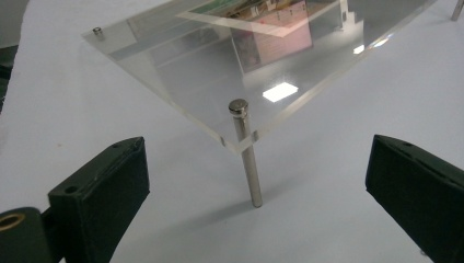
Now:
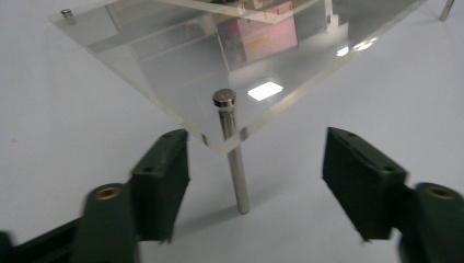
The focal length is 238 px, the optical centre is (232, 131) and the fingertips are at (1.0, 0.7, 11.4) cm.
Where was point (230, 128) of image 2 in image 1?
[243, 132]
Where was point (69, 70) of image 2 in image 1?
[101, 81]
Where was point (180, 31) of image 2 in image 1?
[195, 36]
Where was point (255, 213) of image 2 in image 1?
[269, 207]
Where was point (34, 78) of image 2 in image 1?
[72, 89]
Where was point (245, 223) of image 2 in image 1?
[259, 216]
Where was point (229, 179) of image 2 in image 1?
[244, 175]
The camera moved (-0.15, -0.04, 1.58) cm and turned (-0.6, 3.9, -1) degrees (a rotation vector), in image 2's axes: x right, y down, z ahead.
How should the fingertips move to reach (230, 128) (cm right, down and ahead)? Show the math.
Same point in image 1: (243, 132)
Lens distortion: small
With the camera's turn undone = (243, 132) rotated by (0.6, -3.9, 1) degrees = (227, 130)
Disparity in x = 227 - 230 = -3 px, too small to triangulate
Depth ≈ 8.2 cm
Right of the camera = (x - centre x) * depth / focal length = (230 - 232) * 8.2 / 238 = -0.1 cm
Down from the camera = (y - centre y) * depth / focal length = (128 - 131) * 8.2 / 238 = -0.1 cm
Offset = (right, down, depth) - fingertips = (-0.1, -0.1, 8.2) - (1.0, 0.7, 11.4) = (-1.1, -0.8, -3.2) cm
Would closing now pinch that exact spot? maybe
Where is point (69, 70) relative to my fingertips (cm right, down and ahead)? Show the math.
Same point in image 1: (101, 81)
Lens distortion: small
With the camera's turn undone = (101, 81) rotated by (0.6, -3.9, 1) degrees = (80, 74)
Disparity in x = 80 - 69 = 11 px
Pixels from centre = 80 - 232 = -152 px
Depth = (focal length * move right - pixels from centre * move ahead) / disparity = (238 * (-0.15) - (-152) * 1.58) / 11 = (-35.7 - (-240.16)) / 11 = 204.46 / 11 = 18.6 cm
Right of the camera = (x - centre x) * depth / focal length = (69 - 232) * 18.6 / 238 = -12.7 cm
Down from the camera = (y - centre y) * depth / focal length = (70 - 131) * 18.6 / 238 = -4.8 cm
Offset = (right, down, depth) - fingertips = (-12.7, -4.8, 18.6) - (1.0, 0.7, 11.4) = (-13.7, -5.5, 7.2) cm
Would closing now pinch that exact spot? no
